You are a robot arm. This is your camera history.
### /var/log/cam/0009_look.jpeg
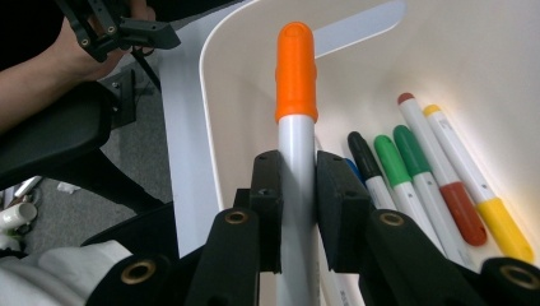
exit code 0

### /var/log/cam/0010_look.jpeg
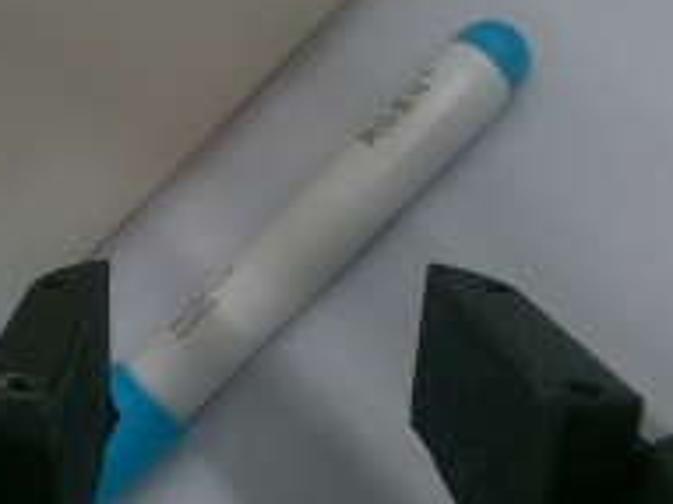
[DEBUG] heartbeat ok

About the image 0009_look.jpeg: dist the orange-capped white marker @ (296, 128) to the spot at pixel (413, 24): 15.4 cm
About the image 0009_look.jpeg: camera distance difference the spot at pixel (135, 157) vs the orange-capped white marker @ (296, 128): 109.7 cm
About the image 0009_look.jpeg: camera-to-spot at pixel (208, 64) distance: 15.3 cm
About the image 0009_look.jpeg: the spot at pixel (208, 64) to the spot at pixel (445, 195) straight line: 19.4 cm
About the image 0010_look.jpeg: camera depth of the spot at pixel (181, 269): 14.3 cm
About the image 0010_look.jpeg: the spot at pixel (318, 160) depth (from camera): 14.9 cm
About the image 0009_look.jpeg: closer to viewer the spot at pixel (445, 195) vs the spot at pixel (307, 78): the spot at pixel (307, 78)
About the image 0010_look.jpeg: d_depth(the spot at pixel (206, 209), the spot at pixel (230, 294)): 2.1 cm
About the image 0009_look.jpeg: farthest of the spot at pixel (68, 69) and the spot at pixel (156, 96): the spot at pixel (156, 96)
